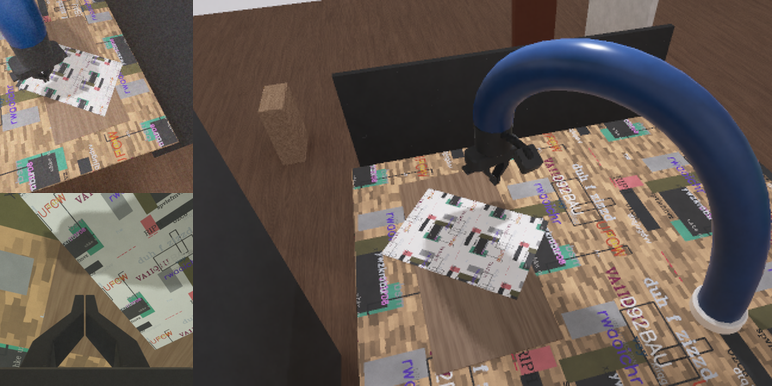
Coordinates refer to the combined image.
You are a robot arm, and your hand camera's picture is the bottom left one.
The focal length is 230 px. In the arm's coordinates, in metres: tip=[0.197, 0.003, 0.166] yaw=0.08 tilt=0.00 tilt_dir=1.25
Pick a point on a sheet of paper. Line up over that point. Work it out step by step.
Sheet of paper: pixel (144, 224)
Where the gripper would land: (84, 251)
Error right in the picture: about 0.059 m
Error up in the picture: about 0.029 m
Picture right, in the arm's axes = (cos(yaw), sin(yaw)) = (cos(0.08), sin(0.08)) = (0.997, 0.080)
Picture up, in the arm's axes = (-sin(yaw), cos(yaw)) = (-0.080, 0.997)
Move = error right * picture right + error up * picture up = 0.059 * (0.997, 0.080) + 0.029 * (-0.080, 0.997) = (0.057, 0.034) m
Goal = tip + move = (0.197, 0.003) + (0.057, 0.034) = (0.254, 0.037) m
Distance to move = sqrt(0.057^2 + 0.034^2) = 0.066 m
Already lined up (within 0.02 m)? 0.066 >= 0.02, so no
